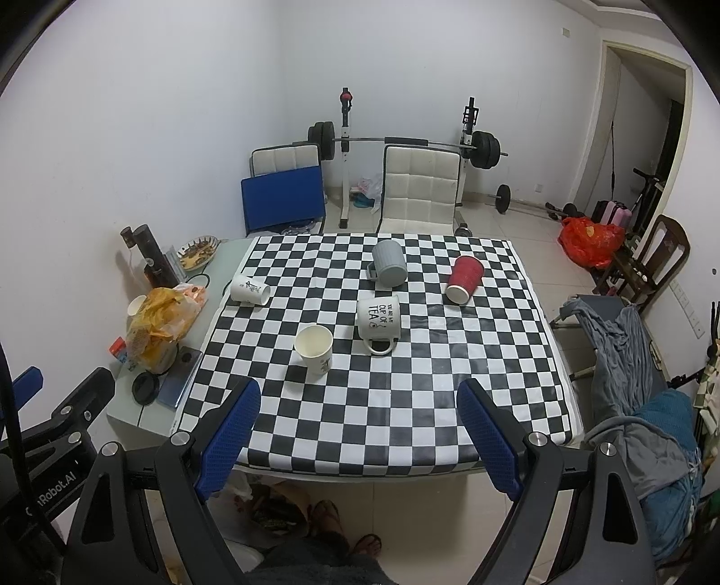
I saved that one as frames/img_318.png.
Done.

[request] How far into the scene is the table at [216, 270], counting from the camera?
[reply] Approximately 821 mm
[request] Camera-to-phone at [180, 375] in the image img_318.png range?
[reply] Approximately 564 mm
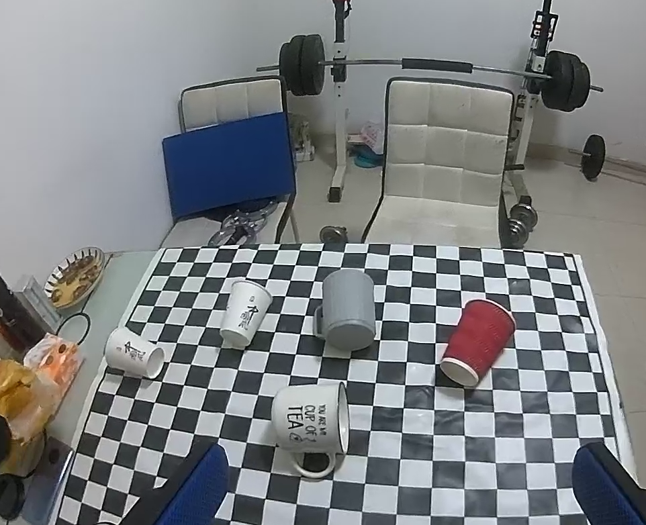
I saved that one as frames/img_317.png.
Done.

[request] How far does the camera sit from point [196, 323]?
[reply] Approximately 739 mm
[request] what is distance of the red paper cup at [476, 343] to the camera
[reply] Approximately 559 mm
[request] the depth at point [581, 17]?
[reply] Approximately 1716 mm
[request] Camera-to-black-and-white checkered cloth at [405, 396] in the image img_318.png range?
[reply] Approximately 546 mm
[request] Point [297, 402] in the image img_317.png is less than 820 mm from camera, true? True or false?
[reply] True
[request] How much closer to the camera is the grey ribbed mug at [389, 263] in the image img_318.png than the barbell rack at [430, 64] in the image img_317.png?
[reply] 1152 mm
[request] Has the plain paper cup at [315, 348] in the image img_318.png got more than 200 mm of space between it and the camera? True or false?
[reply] True
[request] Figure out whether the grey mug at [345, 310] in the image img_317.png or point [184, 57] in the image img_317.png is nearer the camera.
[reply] The grey mug at [345, 310] in the image img_317.png
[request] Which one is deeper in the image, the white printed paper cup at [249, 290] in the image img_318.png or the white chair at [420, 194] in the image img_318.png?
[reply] The white chair
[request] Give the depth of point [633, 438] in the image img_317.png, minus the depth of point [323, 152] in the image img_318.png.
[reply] -841 mm
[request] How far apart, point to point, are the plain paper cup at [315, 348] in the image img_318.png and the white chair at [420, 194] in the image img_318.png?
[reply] Approximately 1197 mm
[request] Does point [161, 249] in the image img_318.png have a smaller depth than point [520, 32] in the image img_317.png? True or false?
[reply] True
